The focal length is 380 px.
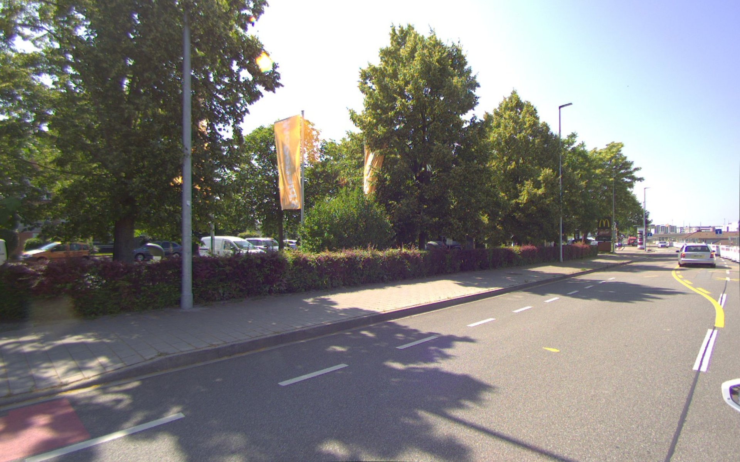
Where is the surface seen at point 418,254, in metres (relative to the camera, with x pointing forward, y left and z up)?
(13.56, -1.62, -0.71)

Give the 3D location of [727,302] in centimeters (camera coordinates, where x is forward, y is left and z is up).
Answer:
(915, -855, -158)

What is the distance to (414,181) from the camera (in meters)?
18.5

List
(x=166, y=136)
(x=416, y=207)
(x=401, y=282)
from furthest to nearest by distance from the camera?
(x=416, y=207)
(x=401, y=282)
(x=166, y=136)

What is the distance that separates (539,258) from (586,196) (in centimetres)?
2115

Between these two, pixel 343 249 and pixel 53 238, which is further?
pixel 343 249

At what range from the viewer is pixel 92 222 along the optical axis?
8.32 m

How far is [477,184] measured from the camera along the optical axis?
59.1 feet

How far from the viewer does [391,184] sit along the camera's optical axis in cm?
1622

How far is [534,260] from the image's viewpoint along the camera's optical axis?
22448mm

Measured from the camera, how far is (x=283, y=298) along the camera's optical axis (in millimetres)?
8552

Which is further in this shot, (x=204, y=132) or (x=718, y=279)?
(x=718, y=279)

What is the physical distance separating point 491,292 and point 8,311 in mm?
10681

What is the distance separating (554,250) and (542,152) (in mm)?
6343

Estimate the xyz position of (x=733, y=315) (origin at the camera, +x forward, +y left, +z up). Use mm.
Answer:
(7610, -7239, -1580)

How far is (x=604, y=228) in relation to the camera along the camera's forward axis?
159 feet

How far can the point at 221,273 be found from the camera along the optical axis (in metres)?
8.28

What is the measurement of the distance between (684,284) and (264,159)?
61.0ft

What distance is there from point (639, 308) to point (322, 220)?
949 cm

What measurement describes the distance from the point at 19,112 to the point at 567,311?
1321 centimetres

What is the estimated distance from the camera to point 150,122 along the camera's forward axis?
7.43m

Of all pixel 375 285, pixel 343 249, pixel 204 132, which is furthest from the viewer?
pixel 343 249

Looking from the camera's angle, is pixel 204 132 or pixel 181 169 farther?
pixel 204 132
